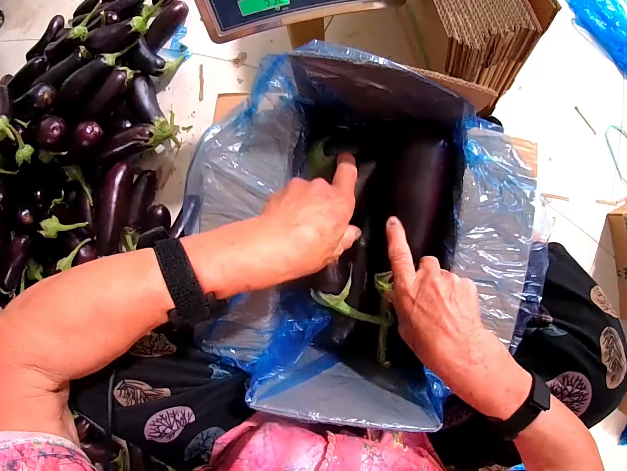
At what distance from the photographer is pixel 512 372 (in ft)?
0.780

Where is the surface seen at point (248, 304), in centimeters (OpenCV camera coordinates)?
(-6.6, 7.0, 33.3)

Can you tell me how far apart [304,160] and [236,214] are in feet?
0.307

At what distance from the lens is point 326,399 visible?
278 mm

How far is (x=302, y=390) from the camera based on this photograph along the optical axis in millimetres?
292

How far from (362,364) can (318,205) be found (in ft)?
0.694

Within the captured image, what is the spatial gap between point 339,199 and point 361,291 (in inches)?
5.55

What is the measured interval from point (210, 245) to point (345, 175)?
14.8 cm

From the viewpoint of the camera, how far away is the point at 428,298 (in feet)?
0.890

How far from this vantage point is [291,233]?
9.78 inches

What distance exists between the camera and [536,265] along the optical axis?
0.303m

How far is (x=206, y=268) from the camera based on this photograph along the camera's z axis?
20.8cm

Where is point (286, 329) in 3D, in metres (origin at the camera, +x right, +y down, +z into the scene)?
(-0.031, 0.107, 0.372)

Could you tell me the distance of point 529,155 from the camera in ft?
0.986

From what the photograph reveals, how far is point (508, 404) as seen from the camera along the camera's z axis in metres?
0.225

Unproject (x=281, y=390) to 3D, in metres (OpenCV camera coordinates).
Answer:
(-0.029, 0.142, 0.286)
